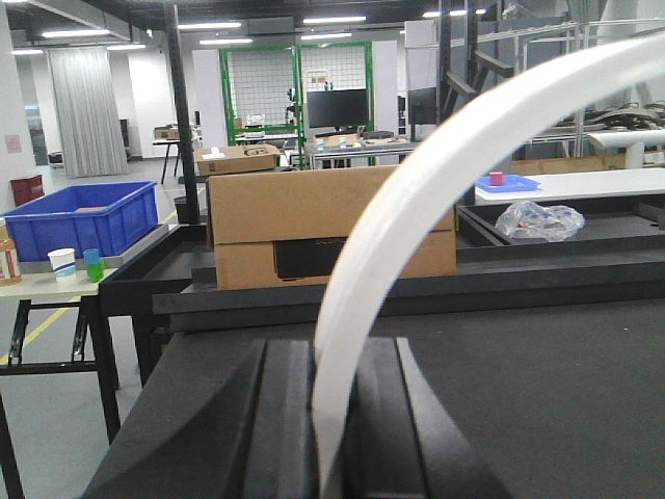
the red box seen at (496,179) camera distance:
2397mm
